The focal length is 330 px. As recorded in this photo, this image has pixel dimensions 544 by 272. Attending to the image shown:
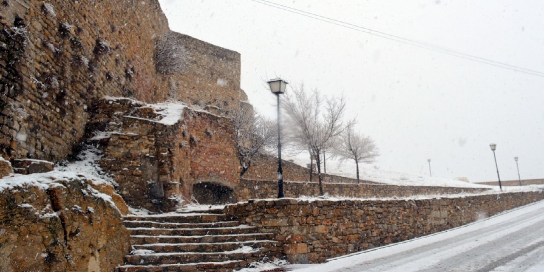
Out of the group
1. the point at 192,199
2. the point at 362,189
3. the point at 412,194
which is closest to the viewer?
the point at 192,199

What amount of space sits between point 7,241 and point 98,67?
7815mm

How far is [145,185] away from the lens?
9477 mm

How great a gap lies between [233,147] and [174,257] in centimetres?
867

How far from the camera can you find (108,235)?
5.58 meters

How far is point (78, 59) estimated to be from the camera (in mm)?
9102

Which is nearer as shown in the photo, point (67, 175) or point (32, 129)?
point (67, 175)

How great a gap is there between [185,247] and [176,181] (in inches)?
151

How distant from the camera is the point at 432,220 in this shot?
416 inches

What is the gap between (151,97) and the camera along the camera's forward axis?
15.9m

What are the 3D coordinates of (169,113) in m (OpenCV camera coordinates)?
(-3.46, -0.75, 11.14)

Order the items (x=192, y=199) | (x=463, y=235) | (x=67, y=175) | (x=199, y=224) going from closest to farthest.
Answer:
(x=67, y=175) → (x=199, y=224) → (x=463, y=235) → (x=192, y=199)

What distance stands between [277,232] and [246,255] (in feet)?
3.03

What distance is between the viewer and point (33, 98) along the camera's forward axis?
7.09 meters

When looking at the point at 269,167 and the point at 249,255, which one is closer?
the point at 249,255

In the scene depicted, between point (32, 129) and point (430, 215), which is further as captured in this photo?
point (430, 215)

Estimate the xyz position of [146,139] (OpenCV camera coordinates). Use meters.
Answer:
(-3.75, 0.11, 9.90)

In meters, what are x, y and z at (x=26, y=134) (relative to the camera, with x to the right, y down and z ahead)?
(-5.13, -0.02, 6.91)

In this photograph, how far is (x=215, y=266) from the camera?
19.5ft

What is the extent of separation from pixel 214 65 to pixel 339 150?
1424cm

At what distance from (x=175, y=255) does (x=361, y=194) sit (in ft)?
43.2

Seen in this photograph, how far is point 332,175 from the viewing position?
2597 centimetres

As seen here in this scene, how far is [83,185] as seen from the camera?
16.9 feet
